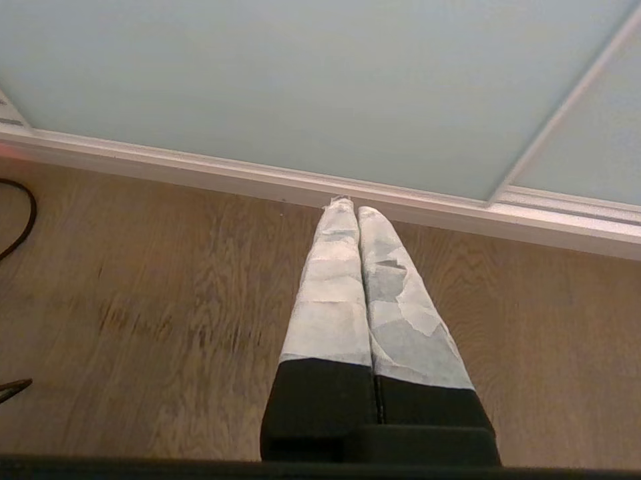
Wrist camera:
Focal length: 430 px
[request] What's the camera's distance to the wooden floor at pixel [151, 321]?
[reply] 67.9 cm
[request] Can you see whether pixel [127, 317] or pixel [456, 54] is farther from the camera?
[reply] pixel [127, 317]
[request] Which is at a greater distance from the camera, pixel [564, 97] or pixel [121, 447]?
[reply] pixel [121, 447]
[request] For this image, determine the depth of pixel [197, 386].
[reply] 64.2 cm
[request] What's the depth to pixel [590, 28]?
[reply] 43.5 cm
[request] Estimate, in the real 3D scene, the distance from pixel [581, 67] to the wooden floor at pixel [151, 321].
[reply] 67.4 cm
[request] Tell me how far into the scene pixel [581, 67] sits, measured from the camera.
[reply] 47.4 cm
